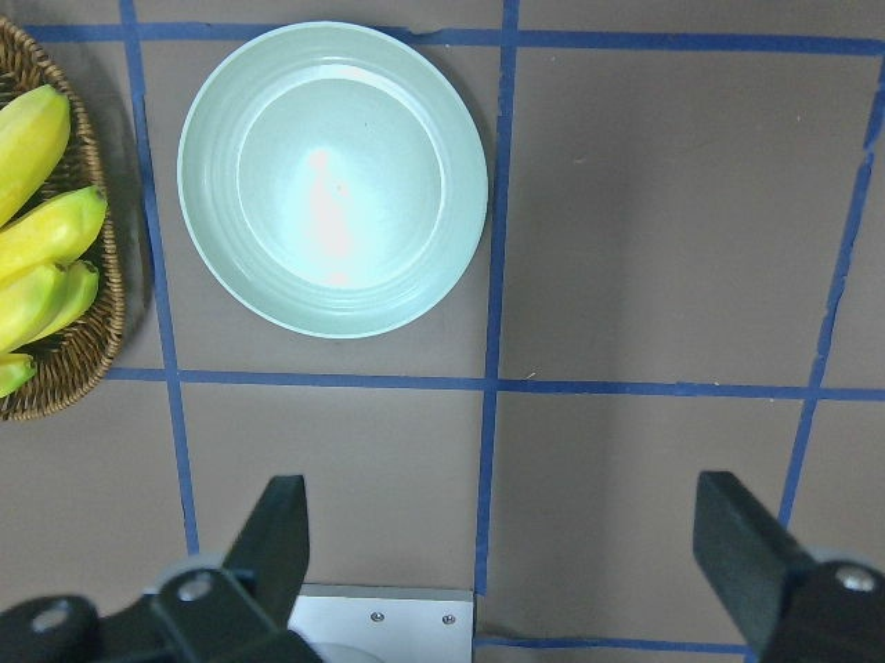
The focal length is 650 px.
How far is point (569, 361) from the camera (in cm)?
47.6
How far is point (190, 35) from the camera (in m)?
0.407
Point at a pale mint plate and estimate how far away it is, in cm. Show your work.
Position in the image: (333, 183)
Edges: (191, 109), (474, 251)
Apparent size = √((474 − 191)² + (251 − 109)²) = 317 px
Actual size ≈ 19.6 cm
Distance = focal length × actual size ÷ apparent size = 650 × 19.6 ÷ 317 = 40.2 cm
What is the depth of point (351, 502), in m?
0.522
